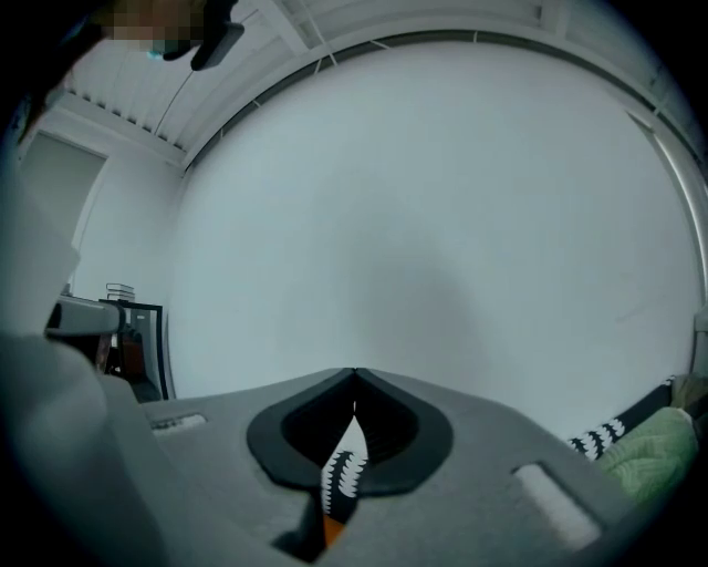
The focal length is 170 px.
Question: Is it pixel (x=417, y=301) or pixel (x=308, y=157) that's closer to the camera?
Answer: Pixel (x=417, y=301) is in front.

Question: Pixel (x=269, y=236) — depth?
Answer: Close to 50.6 cm.

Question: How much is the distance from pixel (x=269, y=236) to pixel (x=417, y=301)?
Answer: Looks like 48.7 cm.

